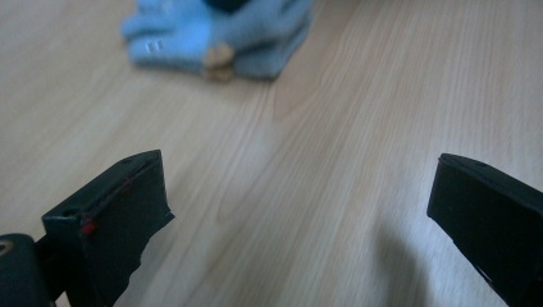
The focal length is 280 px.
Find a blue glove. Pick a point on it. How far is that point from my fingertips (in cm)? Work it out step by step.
Where the fingertips would meet: pixel (295, 172), depth ≈ 11.4 cm
Blue glove: pixel (218, 39), depth ≈ 15.7 cm
Forward = object depth - fingertip depth = 15.7 - 11.4 = 4.3 cm
Right of the fingertips ≈ -4.0 cm
Down from the fingertips ≈ -7.3 cm
Total distance = sqrt(forward^2 + right^2 + down^2) = sqrt(4.3^2 + (-4.0)^2 + (-7.3)^2) = 9.4 cm
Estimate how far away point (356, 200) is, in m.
0.12
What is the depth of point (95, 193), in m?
0.06
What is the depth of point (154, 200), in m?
0.08
